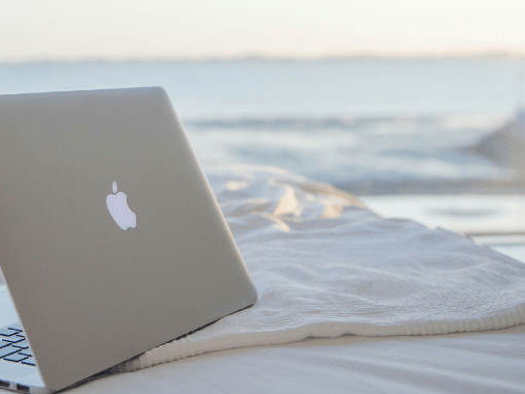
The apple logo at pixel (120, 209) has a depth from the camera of 35.2 inches.
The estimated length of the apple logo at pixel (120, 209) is 1.7 inches.
